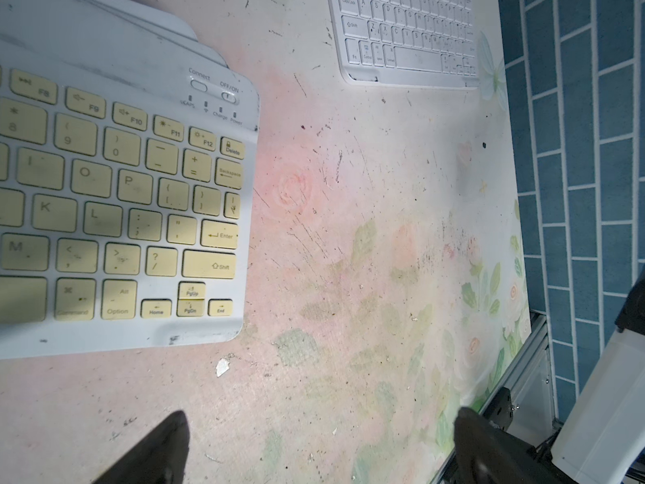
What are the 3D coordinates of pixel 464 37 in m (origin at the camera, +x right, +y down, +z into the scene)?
(0.178, -0.239, 0.354)

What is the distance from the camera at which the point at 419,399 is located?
1.081 ft

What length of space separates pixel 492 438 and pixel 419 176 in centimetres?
27.7

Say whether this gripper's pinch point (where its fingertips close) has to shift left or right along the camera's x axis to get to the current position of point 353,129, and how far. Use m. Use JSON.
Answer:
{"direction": "right", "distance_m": 0.029}

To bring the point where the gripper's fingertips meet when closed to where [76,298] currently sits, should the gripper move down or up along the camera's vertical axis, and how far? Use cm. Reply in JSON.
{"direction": "up", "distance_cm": 3.2}

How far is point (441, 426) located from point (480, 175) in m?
0.334

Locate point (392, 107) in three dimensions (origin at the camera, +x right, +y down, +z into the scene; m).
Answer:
(0.072, -0.128, 0.285)

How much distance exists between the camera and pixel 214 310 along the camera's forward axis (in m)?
0.155

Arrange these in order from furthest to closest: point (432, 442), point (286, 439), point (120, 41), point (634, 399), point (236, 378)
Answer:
point (432, 442), point (634, 399), point (286, 439), point (236, 378), point (120, 41)

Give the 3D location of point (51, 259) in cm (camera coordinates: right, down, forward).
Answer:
(-11.9, 0.7, 11.8)

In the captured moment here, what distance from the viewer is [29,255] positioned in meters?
0.114

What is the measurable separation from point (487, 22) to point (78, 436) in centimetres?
58.7

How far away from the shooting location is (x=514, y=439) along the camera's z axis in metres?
0.394

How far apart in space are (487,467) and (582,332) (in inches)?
26.21

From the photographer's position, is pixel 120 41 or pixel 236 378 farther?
pixel 236 378

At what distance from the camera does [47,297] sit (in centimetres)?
11.7

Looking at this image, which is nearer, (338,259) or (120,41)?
(120,41)

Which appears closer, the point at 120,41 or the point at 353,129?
the point at 120,41

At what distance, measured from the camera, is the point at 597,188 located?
44.6cm

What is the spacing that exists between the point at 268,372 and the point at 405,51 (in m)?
0.320

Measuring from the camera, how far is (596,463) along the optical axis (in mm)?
281

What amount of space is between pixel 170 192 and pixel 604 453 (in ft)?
1.520

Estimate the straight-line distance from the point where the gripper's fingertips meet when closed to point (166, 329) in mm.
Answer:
98

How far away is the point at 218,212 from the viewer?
0.158 m

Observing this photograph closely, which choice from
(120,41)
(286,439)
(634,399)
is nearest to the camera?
(120,41)

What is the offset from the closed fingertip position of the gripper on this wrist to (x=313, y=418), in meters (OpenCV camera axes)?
(-0.008, 0.096, 0.147)

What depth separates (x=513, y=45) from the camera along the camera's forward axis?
46.7cm
